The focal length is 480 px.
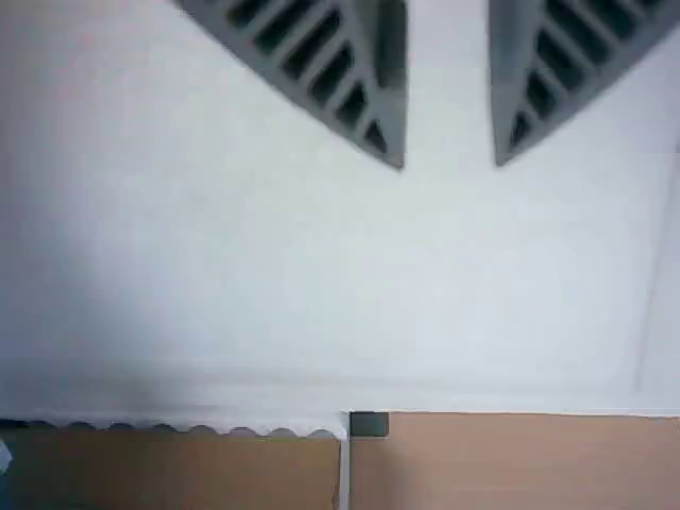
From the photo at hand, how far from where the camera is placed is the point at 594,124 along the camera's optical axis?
0.597 feet

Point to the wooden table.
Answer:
(510, 462)

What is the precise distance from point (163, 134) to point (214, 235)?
1.68 inches

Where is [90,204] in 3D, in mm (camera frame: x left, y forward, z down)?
(93, 191, -17)

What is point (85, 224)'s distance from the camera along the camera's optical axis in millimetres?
193

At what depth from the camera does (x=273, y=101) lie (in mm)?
181

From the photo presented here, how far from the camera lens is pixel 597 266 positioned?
0.196m

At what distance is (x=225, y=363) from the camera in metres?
0.202

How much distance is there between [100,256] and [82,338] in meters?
0.036

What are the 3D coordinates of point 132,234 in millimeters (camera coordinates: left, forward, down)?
(78, 193, -6)

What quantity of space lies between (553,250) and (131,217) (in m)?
0.169

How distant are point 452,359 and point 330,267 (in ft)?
0.212

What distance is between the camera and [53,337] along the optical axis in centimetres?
20.1

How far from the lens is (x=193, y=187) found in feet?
0.621

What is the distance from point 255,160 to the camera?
18.7 centimetres
